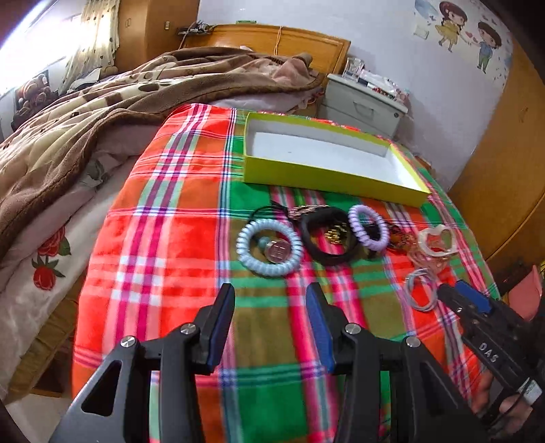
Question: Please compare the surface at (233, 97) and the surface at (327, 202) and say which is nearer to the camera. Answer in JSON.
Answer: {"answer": "surface at (327, 202)"}

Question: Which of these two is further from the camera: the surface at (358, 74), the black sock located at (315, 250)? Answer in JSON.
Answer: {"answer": null}

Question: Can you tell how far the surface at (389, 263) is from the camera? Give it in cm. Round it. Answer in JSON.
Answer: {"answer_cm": 19}

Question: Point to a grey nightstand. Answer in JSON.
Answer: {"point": [364, 102]}

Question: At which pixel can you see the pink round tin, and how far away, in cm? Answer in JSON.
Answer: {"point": null, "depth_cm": null}

